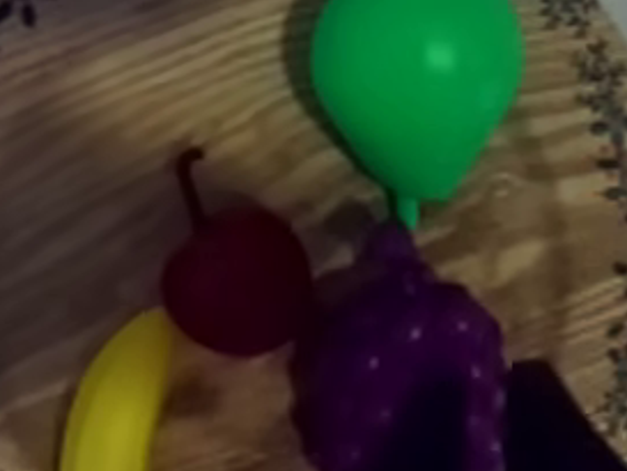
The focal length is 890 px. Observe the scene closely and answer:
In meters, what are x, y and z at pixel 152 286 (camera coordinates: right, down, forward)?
(-0.060, 0.019, 0.326)

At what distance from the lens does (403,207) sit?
0.316 m

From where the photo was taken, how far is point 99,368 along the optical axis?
303 mm

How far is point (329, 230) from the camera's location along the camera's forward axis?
13.06 inches

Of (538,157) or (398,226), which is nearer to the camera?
(398,226)

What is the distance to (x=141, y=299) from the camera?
326mm

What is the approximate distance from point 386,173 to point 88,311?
0.399ft

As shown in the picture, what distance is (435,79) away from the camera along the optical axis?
27.5 cm

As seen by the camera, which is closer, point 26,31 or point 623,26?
point 26,31

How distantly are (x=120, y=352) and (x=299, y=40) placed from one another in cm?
12.9

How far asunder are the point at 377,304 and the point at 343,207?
0.049 metres

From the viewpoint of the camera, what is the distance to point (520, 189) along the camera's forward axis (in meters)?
0.338

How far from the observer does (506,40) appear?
279 millimetres

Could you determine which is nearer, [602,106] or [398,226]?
[398,226]

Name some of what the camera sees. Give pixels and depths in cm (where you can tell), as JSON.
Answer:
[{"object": "grapes", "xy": [403, 364]}, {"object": "pear", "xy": [419, 60], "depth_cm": 27.3}]

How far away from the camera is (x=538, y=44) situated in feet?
1.082

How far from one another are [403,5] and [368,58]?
20 mm

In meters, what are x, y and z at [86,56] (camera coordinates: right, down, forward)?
(-0.083, -0.063, 0.309)
